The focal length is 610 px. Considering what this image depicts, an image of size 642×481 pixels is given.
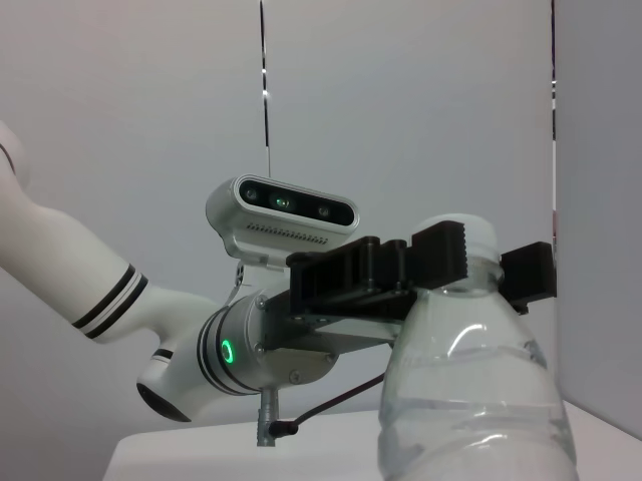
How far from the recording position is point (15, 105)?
755 millimetres

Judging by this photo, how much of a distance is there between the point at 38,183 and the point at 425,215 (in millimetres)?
503

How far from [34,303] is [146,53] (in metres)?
0.347

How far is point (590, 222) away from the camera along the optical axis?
764 millimetres

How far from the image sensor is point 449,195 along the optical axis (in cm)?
83.9

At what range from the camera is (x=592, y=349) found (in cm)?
78.0

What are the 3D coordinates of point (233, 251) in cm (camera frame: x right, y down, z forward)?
(-5.3, 0.5, 34.0)

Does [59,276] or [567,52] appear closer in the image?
[59,276]

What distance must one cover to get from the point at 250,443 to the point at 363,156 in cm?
39.5

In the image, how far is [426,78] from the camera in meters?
0.820

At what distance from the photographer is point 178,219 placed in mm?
793

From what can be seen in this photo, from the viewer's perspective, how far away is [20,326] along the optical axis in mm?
779

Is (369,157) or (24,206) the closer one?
(24,206)

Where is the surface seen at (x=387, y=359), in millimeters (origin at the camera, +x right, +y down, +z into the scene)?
(84, 164, 850)

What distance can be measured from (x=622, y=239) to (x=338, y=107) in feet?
1.258

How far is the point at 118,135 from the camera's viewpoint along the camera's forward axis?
774 mm

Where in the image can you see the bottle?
[472, 402]
